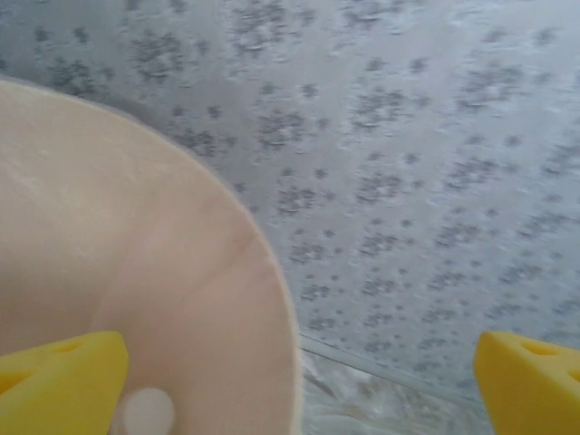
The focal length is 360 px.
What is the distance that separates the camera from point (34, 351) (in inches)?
3.05

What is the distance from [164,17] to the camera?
0.867 feet

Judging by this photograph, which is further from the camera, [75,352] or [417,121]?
[417,121]

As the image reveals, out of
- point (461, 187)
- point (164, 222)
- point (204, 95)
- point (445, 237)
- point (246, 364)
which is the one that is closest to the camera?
point (246, 364)

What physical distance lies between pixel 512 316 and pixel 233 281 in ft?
1.505

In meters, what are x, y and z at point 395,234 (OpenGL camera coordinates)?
(0.116, -0.019, -0.407)

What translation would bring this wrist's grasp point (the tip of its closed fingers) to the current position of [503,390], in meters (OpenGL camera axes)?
(0.047, -0.005, 0.012)

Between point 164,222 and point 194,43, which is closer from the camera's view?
point 164,222

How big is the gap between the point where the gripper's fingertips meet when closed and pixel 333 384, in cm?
51.0

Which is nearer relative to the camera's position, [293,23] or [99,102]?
[293,23]

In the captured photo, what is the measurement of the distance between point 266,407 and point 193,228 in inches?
4.61

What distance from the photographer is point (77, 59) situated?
292 mm

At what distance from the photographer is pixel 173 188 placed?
9.02 inches

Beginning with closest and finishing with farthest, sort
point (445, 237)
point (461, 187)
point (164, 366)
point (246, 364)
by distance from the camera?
point (246, 364) < point (164, 366) < point (461, 187) < point (445, 237)

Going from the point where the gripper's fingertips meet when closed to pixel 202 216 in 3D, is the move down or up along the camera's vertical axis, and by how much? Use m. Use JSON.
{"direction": "up", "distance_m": 0.036}

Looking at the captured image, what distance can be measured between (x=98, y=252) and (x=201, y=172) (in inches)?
4.16

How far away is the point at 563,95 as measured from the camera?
0.920ft

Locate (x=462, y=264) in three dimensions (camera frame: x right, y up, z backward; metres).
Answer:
(0.206, -0.056, -0.433)

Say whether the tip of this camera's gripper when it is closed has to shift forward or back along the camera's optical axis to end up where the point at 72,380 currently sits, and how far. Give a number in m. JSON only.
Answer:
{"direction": "back", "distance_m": 0.020}

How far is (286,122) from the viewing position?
1.044 feet

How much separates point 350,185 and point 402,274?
163 mm

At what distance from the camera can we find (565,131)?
30.1 centimetres

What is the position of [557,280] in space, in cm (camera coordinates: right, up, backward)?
(33.0, -7.8, -44.1)

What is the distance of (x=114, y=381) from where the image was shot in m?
0.089

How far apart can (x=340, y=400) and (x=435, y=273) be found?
25.1 centimetres

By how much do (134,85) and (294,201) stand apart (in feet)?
0.610

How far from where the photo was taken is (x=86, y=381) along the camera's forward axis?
78 millimetres
